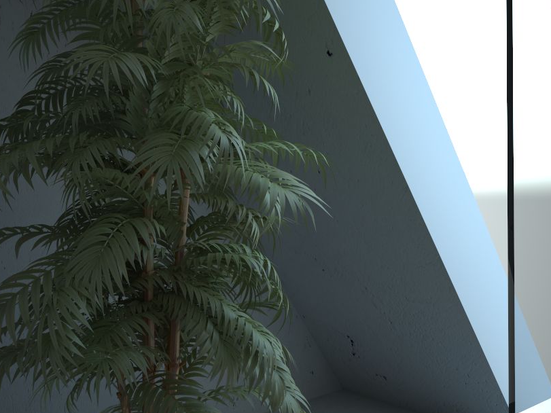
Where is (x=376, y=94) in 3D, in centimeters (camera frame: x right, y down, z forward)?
(34, -38, 206)

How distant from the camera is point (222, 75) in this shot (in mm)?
1421

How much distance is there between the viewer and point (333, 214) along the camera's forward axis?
2.57m

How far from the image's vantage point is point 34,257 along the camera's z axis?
2.41 m

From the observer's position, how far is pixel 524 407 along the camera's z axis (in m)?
0.45

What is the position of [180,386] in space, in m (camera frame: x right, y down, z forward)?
(-0.23, 0.43, 1.44)

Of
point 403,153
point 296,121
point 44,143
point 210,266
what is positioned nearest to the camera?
point 44,143

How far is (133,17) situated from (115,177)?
376 mm

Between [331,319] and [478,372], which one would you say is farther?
[331,319]

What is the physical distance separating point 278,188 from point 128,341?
0.47 meters

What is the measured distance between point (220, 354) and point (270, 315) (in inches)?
74.0

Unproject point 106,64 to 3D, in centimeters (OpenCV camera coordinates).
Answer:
(-32, -27, 114)

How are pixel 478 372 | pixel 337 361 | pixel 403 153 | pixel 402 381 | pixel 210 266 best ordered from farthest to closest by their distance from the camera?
1. pixel 337 361
2. pixel 402 381
3. pixel 478 372
4. pixel 403 153
5. pixel 210 266

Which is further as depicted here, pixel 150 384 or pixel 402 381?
pixel 402 381

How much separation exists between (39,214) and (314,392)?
1.86 metres

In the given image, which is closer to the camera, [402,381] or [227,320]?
[227,320]

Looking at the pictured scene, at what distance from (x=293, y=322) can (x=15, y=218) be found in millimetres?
1601

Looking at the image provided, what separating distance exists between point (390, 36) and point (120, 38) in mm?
1107

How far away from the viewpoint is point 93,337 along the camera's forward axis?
1.34 m

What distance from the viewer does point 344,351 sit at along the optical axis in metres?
3.29

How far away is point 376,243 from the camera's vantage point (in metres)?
2.51

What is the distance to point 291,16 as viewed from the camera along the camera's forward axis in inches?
79.5

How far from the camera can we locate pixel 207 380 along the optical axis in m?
2.96
